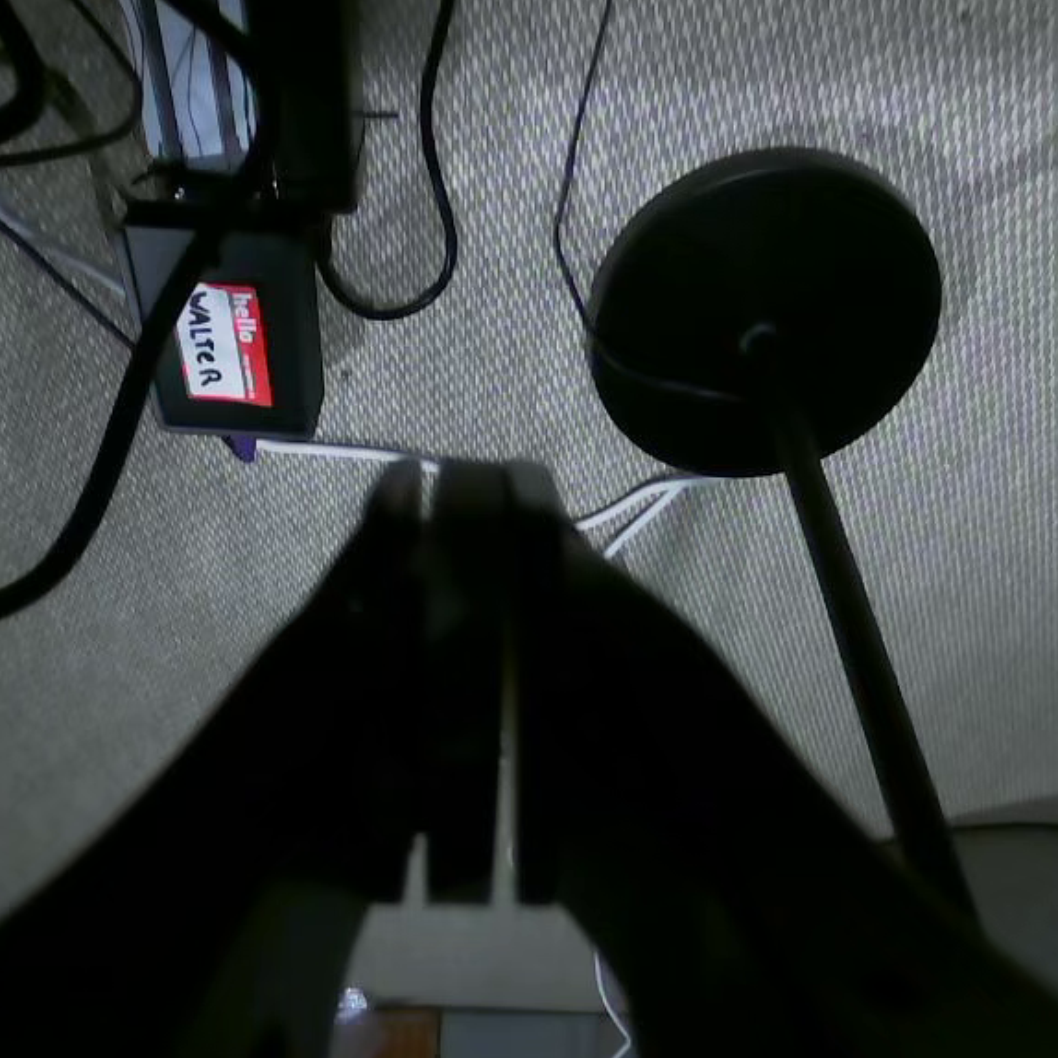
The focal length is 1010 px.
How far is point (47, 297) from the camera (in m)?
0.632
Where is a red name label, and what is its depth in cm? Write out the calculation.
Location: (233, 343)
Edge pixels: (214, 284), (229, 401)
Apparent size = √((229 − 214)² + (401 − 284)²) = 118 px
Physical size ≈ 6.6 cm
Depth = focal length × physical size / apparent size = 1010 × 6.6 / 118 = 56.5 cm
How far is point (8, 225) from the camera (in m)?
0.599
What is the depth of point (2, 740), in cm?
92.9
